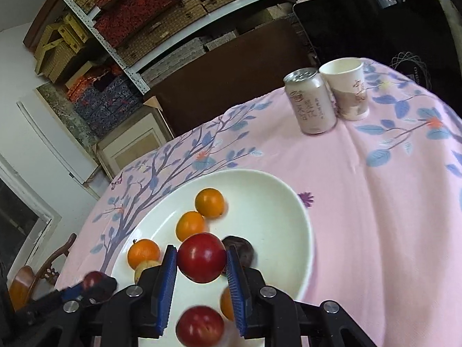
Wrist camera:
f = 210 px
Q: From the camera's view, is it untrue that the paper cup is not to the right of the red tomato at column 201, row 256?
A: Yes.
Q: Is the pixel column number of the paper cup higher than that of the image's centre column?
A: Yes.
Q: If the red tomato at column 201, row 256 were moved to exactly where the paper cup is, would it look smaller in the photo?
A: Yes.
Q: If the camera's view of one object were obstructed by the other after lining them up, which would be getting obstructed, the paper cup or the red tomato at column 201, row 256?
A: The paper cup.
